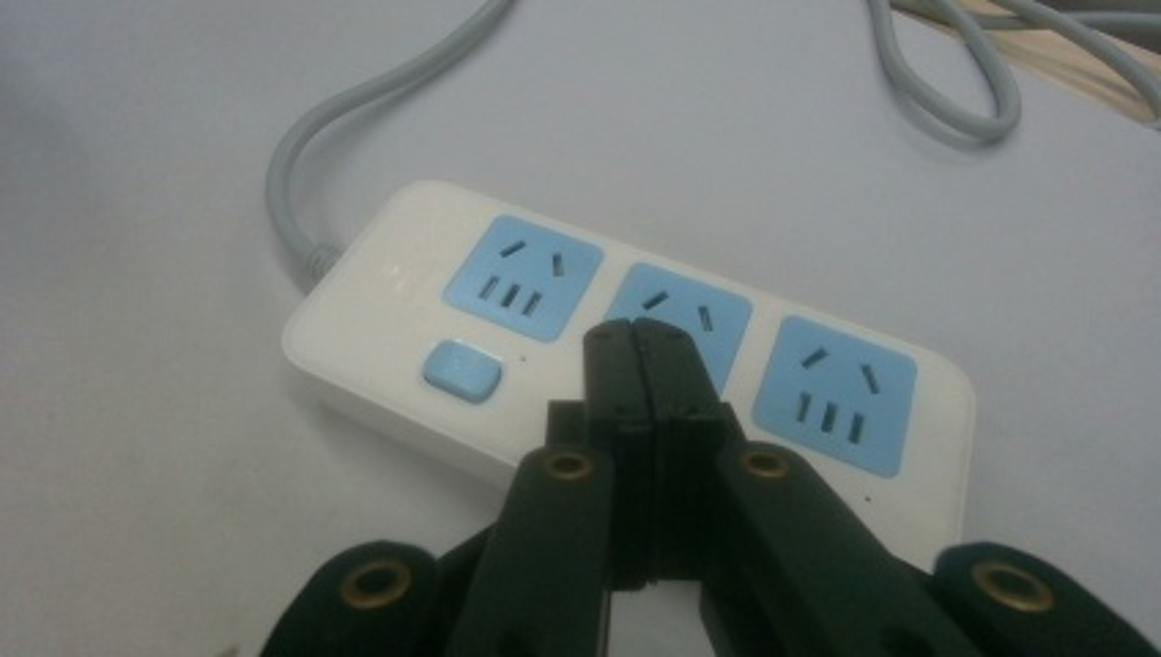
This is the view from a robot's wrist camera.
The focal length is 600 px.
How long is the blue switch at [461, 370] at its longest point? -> 1.9 cm
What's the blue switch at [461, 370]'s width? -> 1.2 cm
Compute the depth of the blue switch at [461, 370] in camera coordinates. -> 14.4 cm
